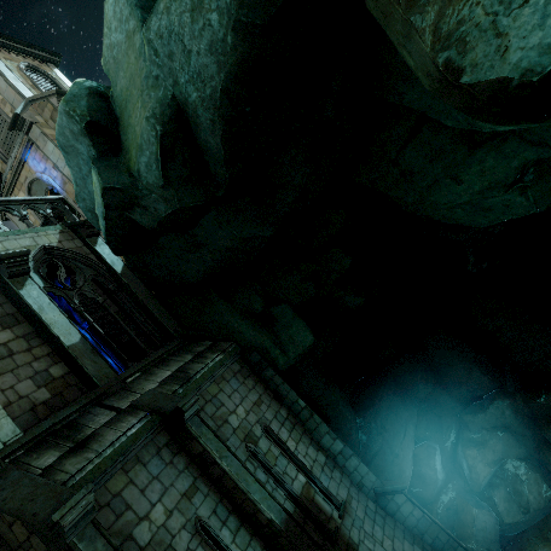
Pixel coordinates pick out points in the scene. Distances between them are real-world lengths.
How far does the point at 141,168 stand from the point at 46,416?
18.3ft

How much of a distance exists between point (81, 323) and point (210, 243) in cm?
700

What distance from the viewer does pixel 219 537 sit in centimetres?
743

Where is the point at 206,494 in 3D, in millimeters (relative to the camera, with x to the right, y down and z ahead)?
(-1486, 4641, 7878)

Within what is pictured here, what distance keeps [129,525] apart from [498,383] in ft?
57.0

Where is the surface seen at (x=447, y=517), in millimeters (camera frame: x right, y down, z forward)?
(7519, 10705, 16991)

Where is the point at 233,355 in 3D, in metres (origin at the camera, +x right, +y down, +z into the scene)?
(-1.30, 2.47, 11.60)

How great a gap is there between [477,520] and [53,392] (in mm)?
17433

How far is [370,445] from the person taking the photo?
15273 mm

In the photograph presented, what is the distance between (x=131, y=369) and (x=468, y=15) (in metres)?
9.32

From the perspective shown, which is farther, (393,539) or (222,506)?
(393,539)

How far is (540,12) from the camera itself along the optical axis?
3687mm

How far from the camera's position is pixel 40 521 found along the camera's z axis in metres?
5.30

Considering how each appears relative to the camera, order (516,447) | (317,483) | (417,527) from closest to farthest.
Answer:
(317,483)
(417,527)
(516,447)

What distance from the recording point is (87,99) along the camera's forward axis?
7.85 m

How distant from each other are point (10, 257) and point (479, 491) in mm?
20108

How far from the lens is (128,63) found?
741cm

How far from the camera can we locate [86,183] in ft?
31.1

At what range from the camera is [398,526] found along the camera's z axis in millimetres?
11141

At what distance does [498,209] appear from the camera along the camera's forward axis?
9.56m

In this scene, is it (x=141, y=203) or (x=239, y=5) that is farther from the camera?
(x=141, y=203)

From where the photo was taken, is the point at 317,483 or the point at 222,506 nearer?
the point at 222,506

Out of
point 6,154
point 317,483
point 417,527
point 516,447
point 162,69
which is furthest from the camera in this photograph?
point 6,154
